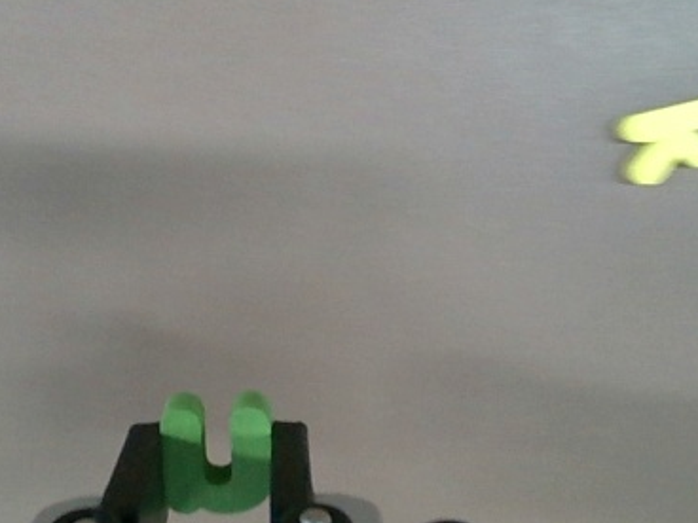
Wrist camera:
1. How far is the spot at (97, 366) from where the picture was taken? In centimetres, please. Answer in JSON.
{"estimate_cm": 25.9}
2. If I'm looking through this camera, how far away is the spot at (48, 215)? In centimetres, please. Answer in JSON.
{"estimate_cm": 24.7}
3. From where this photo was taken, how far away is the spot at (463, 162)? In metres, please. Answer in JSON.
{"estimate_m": 0.242}
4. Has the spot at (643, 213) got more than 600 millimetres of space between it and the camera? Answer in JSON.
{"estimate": false}
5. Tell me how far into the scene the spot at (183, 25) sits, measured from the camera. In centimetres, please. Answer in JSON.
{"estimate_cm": 23.3}
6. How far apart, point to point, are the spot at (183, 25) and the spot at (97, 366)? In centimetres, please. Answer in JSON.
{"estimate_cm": 12.4}
